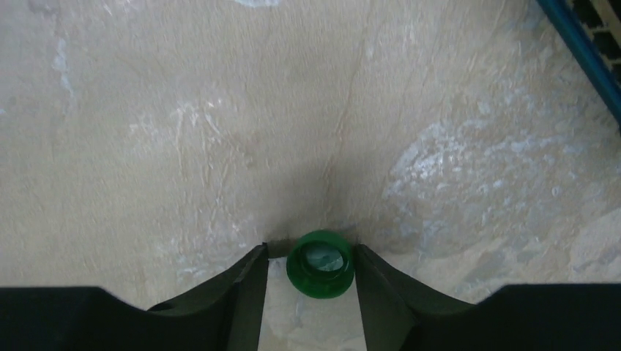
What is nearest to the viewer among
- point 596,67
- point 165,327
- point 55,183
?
point 165,327

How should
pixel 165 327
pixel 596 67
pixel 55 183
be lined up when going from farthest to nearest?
pixel 55 183, pixel 596 67, pixel 165 327

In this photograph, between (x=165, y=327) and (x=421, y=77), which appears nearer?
(x=165, y=327)

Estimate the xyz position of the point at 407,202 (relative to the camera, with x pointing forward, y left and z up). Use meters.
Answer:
(0.144, -0.042, -0.011)

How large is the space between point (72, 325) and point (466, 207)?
0.479ft

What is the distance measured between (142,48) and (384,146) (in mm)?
107

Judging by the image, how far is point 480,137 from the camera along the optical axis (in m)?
0.134

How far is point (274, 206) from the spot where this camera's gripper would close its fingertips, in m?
0.029

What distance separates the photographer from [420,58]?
0.410 ft

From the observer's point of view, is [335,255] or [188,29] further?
[335,255]

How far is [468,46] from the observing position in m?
0.123

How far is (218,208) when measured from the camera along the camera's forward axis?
0.148 metres

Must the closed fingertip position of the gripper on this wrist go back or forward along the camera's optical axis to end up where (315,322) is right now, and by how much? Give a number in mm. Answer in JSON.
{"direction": "forward", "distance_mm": 21}

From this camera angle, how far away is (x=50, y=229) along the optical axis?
0.153 m

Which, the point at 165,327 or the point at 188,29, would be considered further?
the point at 188,29

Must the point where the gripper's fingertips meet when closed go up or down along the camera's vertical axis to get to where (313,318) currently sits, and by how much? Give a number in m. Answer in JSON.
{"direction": "down", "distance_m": 0.037}

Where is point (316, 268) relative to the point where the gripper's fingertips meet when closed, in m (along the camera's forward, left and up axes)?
(0.006, -0.003, -0.007)

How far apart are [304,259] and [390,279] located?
0.202 feet

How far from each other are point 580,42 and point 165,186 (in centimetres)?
17.8

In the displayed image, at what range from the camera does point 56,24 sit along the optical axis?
0.124m

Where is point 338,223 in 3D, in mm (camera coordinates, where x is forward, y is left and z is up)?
(149, -11, -21)

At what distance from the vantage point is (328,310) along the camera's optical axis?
0.165m

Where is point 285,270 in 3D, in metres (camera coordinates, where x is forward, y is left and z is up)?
(0.157, 0.015, -0.045)

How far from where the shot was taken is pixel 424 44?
123 mm

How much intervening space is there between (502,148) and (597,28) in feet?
0.163

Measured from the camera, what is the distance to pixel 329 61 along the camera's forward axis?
12.6 cm
